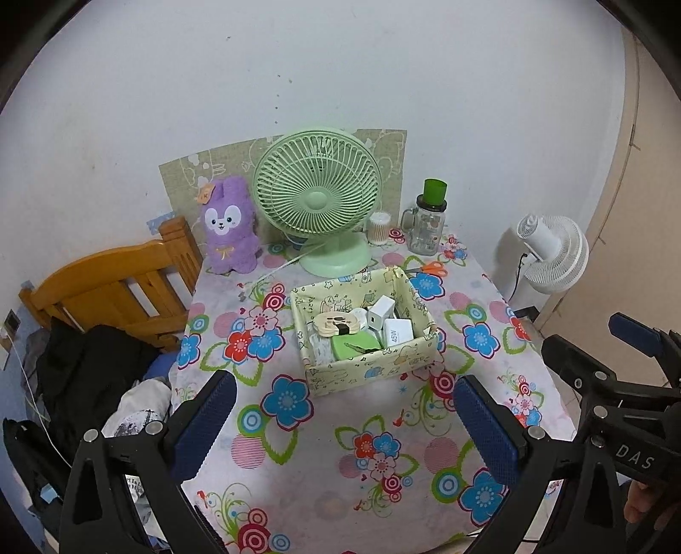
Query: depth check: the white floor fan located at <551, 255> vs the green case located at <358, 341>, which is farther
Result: The white floor fan.
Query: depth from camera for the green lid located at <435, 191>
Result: About 50.6 cm.
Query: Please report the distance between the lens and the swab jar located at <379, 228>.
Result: About 61.7 cm.
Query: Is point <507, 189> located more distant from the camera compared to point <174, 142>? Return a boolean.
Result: True
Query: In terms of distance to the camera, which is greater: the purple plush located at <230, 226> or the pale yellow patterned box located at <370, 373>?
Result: The purple plush.
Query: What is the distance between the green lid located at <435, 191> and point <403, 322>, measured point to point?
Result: About 29.8 cm.
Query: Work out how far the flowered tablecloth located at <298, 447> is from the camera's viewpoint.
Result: About 33.4 cm.
